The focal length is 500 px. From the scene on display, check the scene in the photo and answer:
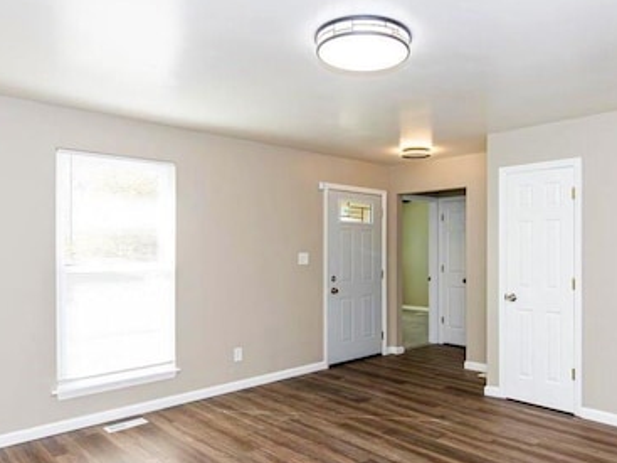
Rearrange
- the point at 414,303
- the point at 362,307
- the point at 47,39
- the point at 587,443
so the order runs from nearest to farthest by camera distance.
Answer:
the point at 47,39 → the point at 587,443 → the point at 362,307 → the point at 414,303

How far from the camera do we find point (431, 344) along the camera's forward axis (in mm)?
7096

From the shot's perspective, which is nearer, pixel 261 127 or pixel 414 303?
pixel 261 127

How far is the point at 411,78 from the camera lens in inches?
125

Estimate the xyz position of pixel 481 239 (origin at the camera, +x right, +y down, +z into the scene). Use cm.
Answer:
(203, 10, 557)

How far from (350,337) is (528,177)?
294 cm

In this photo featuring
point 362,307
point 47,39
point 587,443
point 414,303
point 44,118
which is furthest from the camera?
point 414,303

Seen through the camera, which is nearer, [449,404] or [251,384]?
[449,404]

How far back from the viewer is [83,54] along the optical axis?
3.04 meters

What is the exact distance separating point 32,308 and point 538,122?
14.2 ft

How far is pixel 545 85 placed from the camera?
3.19 metres

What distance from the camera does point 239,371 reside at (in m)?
5.11

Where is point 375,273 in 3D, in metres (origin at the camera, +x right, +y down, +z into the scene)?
(0.90, 0.55, 6.40)

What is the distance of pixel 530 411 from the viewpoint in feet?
13.4

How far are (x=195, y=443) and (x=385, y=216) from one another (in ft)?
12.5

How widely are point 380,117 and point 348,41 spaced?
177cm

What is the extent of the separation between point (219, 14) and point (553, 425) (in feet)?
12.3

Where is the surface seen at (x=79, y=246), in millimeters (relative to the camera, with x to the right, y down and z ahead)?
(-1805, 127, 4284)

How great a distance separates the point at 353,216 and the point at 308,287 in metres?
1.12

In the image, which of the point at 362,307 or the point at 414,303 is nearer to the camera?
the point at 362,307

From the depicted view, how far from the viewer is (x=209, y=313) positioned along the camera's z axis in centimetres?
492

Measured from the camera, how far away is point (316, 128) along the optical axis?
4597 millimetres

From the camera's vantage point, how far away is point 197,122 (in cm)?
451
